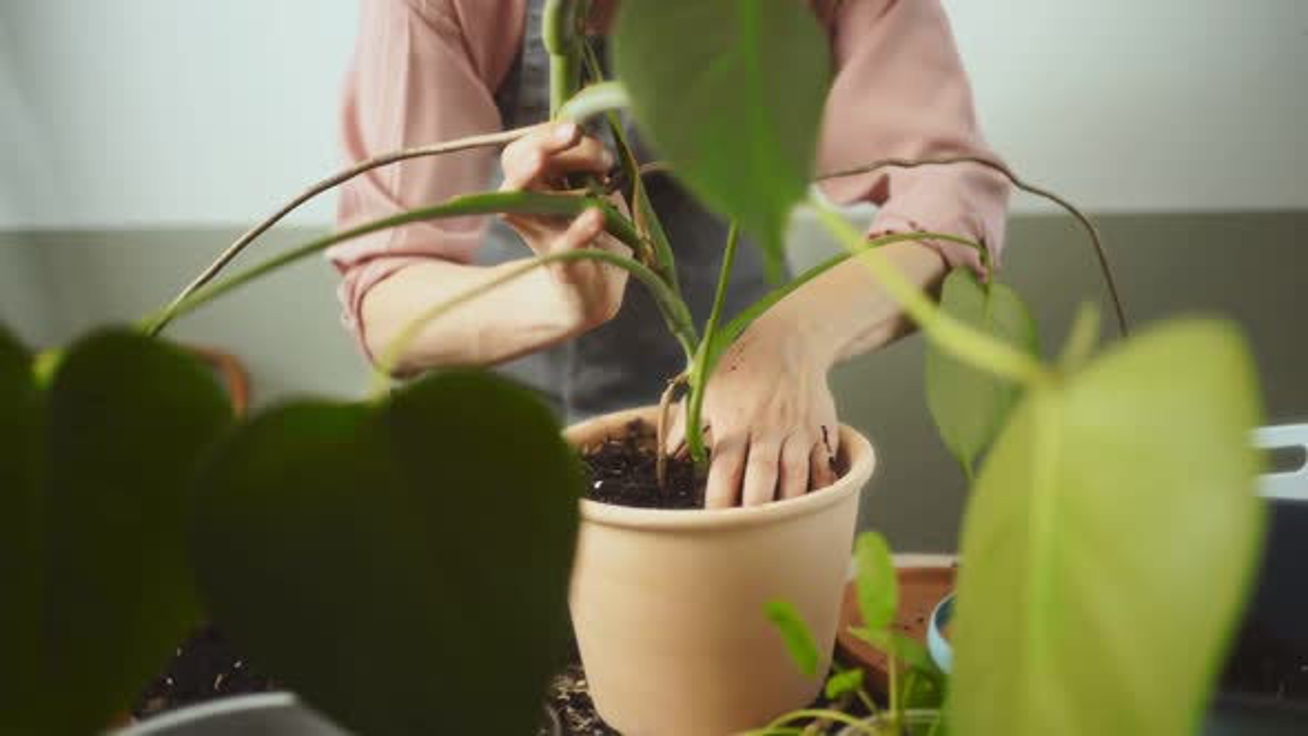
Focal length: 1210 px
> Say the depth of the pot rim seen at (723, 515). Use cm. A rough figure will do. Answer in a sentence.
That's 81 cm.
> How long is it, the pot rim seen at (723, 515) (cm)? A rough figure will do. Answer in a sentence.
It measures roughly 19 cm.
